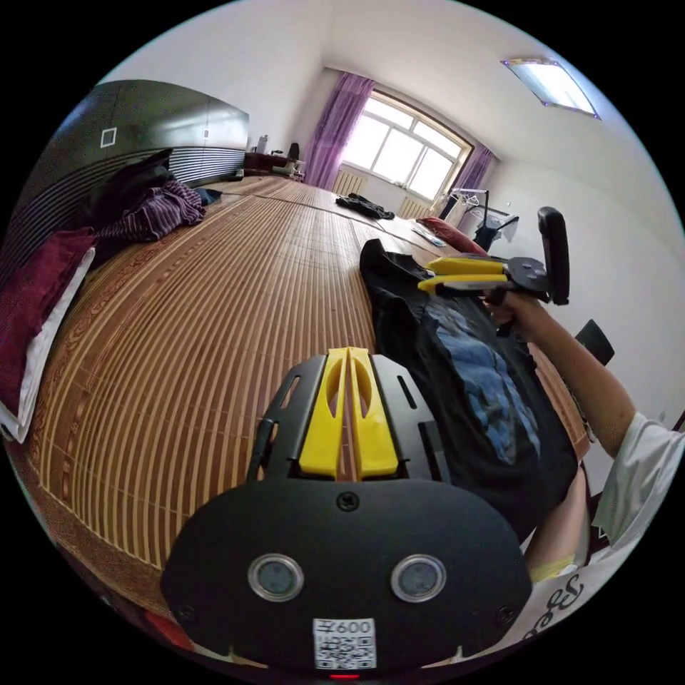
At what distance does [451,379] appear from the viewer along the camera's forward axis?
0.77m

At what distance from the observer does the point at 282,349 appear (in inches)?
22.67

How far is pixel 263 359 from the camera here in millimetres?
528

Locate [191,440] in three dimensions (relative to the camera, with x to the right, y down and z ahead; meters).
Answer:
(-0.329, 0.193, 0.324)

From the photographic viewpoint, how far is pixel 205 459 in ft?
1.04

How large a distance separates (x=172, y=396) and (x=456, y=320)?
4.635ft

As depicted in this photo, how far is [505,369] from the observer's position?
1039 mm

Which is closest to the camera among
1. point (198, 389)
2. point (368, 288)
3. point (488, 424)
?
point (198, 389)

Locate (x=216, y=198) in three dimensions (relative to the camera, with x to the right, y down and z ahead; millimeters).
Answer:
(-1184, -1378, 1284)

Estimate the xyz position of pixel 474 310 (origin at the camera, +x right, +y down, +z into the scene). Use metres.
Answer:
(1.068, -0.331, 1.467)

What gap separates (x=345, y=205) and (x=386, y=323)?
8.543ft

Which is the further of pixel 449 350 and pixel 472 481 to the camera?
pixel 449 350

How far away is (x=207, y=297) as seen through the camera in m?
0.58

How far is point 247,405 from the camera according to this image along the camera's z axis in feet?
1.42

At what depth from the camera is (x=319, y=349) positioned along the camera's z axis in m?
0.63

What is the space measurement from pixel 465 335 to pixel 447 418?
66.0 cm

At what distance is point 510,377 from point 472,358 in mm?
432

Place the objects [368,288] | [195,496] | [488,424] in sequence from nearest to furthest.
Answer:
[195,496] < [488,424] < [368,288]

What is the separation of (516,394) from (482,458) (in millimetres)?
627

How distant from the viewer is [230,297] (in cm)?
62.2

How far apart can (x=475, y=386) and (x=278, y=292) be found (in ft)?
3.04

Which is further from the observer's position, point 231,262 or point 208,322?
point 231,262

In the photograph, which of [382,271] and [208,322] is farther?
[382,271]
